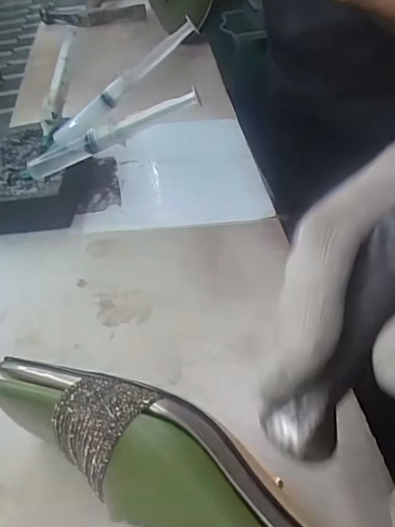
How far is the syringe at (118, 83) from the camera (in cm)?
39.9
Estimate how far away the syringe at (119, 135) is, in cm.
38.5
